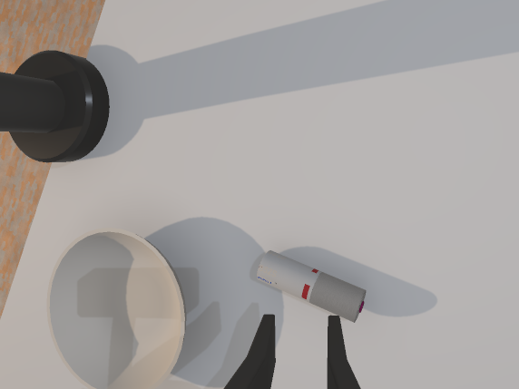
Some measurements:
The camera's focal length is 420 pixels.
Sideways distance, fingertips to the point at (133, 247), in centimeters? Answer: 13.8cm left or so.
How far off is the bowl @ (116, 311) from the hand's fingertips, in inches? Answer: roughly 9.1in
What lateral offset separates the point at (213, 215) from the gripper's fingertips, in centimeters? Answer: 7.5cm left.
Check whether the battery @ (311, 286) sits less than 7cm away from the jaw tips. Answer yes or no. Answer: no
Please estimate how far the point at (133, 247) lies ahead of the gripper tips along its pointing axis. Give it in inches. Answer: Approx. 5.9in.
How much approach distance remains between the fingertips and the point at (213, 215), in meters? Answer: Around 0.147m forward.
